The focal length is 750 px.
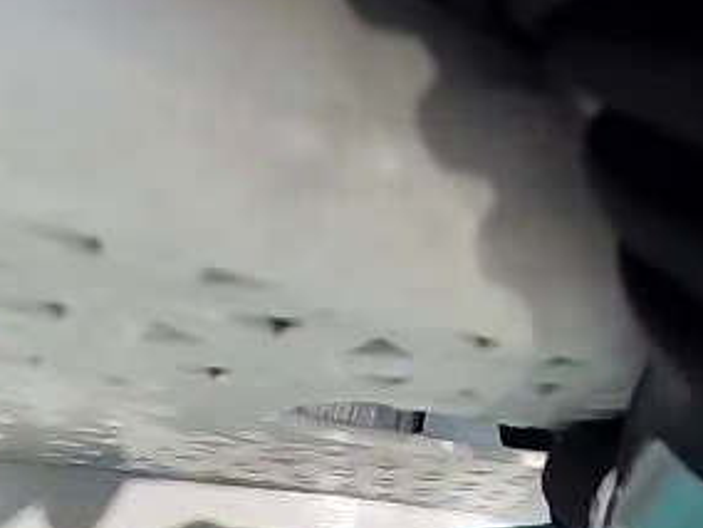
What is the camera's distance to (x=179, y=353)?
83mm

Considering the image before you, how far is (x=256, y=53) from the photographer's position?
53 millimetres

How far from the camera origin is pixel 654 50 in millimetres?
48

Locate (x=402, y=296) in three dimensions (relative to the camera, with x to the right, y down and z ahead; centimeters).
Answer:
(0.4, 0.3, 6.1)

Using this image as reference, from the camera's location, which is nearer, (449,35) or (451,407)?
(449,35)

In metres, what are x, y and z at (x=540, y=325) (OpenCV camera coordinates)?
(0.016, 0.005, 0.063)

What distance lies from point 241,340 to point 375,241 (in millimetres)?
22

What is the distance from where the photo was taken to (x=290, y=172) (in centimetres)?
5.5

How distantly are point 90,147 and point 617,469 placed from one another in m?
0.061

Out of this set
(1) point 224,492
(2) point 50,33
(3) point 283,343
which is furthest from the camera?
(1) point 224,492

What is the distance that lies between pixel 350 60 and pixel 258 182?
0.010 m

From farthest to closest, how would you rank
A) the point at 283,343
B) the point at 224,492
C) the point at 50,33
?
the point at 224,492
the point at 283,343
the point at 50,33

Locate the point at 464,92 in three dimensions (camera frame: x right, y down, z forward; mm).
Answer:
(8, -12, 56)

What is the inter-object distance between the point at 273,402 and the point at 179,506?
124 millimetres

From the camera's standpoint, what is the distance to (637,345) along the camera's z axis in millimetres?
65

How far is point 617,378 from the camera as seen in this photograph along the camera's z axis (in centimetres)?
7.0

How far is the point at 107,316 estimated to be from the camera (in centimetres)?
7.3

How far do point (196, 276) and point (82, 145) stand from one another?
13mm

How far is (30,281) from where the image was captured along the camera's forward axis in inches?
2.65

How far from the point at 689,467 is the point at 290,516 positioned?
17.5 centimetres

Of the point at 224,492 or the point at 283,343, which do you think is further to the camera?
the point at 224,492

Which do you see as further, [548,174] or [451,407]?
[451,407]

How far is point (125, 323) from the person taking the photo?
0.243 feet
